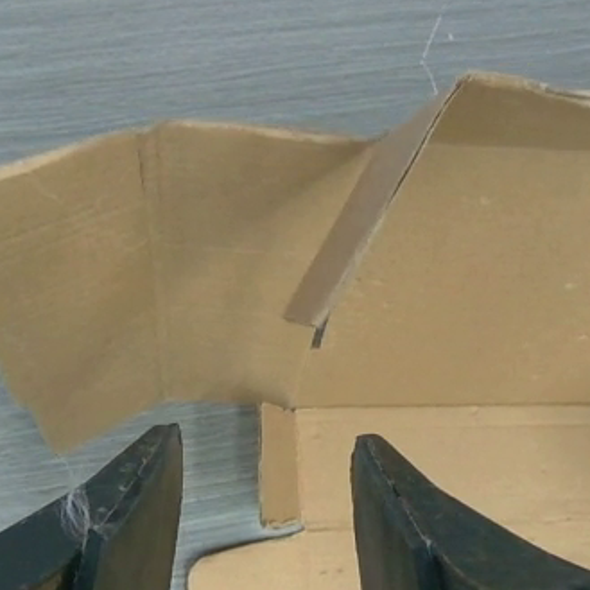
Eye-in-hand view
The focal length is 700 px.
Q1. Give the horizontal offset in the image from the fingertips to the paper box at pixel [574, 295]. I need it in cm.
A1. Right: 11.6 centimeters.

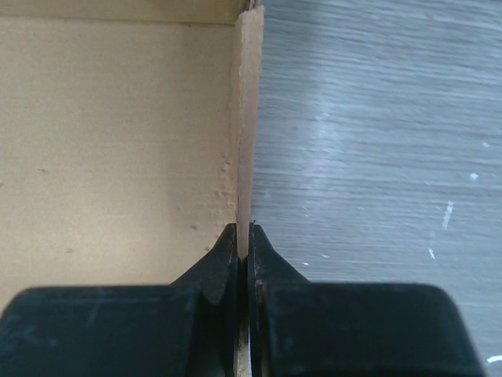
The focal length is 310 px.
Q2. Give the horizontal offset in the image from the fingertips to the box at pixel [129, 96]. I need it in cm.
A2. Left: 5.0 centimeters.

